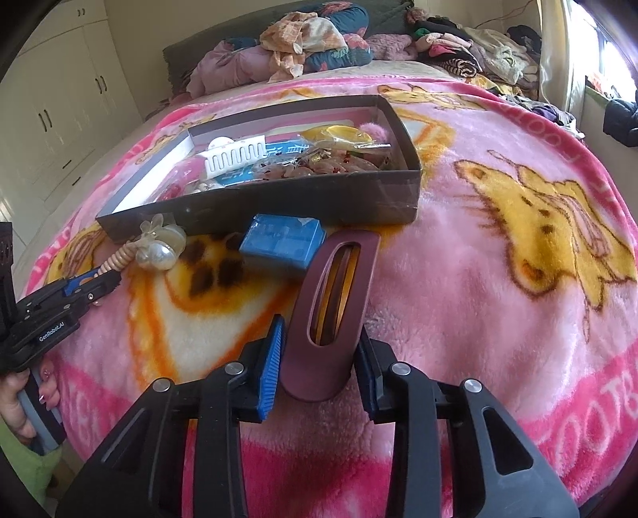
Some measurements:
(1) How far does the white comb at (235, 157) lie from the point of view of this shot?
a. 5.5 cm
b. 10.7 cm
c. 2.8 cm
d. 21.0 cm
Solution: d
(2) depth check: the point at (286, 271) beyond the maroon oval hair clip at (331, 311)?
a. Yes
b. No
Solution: a
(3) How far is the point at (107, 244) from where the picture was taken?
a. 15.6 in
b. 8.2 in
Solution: b
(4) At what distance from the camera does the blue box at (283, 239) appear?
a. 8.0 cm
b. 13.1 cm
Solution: b
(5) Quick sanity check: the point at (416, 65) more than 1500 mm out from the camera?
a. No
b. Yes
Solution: a
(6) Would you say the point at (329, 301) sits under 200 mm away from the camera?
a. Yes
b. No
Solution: a
